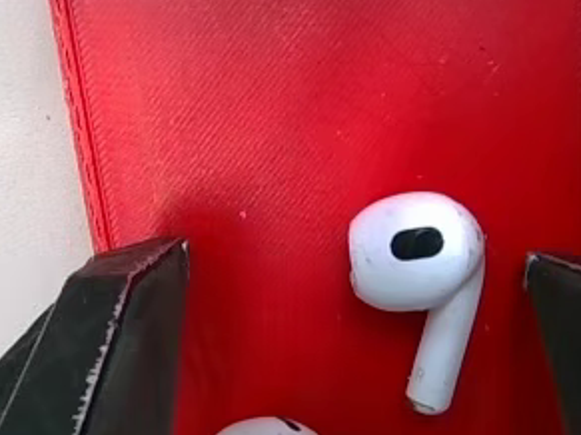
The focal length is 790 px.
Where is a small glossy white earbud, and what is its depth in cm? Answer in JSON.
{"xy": [418, 248], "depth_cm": 10.2}
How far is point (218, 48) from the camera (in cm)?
10.6
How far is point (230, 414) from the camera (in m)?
0.115
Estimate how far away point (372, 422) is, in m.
0.115
